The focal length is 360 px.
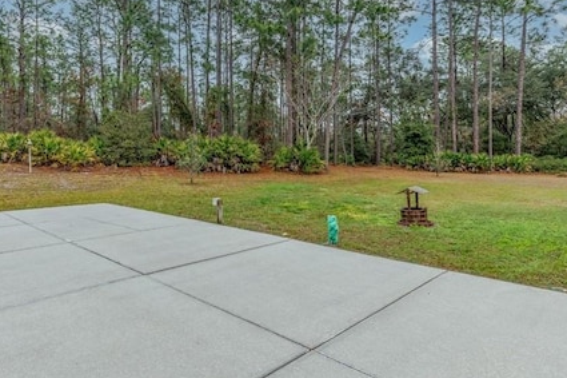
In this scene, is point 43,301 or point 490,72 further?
point 490,72

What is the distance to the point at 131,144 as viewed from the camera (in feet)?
40.5

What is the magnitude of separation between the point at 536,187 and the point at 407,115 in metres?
13.9

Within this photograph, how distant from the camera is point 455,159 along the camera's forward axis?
17.2m

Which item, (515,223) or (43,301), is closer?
(43,301)

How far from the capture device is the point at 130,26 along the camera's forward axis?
1489 cm

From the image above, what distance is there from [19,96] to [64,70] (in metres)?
3.25

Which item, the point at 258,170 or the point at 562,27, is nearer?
the point at 258,170

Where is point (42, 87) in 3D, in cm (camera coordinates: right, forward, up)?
(-1443, 1963, 604)

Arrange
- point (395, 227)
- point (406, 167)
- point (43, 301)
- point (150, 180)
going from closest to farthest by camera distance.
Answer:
point (43, 301), point (395, 227), point (150, 180), point (406, 167)

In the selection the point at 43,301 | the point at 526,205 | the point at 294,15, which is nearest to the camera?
the point at 43,301

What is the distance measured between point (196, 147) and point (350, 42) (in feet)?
37.6

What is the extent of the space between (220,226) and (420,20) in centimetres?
1898

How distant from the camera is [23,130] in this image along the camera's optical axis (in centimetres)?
1703

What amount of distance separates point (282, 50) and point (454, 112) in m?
9.16

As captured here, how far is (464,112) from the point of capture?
76.6 ft

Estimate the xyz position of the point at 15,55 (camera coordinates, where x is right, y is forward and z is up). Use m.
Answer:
(-14.64, 17.62, 7.25)

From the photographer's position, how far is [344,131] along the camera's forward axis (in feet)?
78.8

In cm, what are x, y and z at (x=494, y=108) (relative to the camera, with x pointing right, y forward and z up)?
(1221, 2214, 483)

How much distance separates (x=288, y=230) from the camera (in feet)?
16.2

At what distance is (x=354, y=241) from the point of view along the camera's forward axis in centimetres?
442

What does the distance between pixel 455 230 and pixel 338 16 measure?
11731 mm

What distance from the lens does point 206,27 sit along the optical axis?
16437mm
